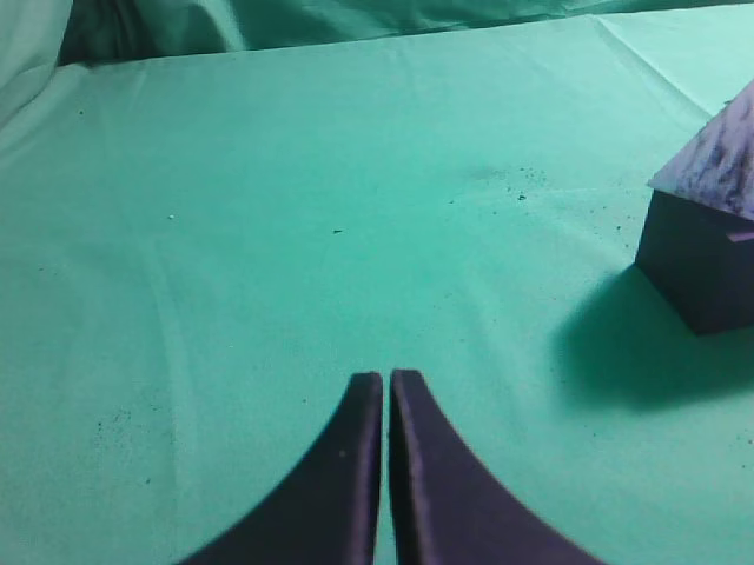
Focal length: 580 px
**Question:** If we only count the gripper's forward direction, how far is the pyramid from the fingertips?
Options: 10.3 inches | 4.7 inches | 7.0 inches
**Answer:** 7.0 inches

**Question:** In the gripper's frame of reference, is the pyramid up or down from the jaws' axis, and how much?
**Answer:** 0.5 inches up

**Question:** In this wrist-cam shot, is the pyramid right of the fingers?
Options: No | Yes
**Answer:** Yes

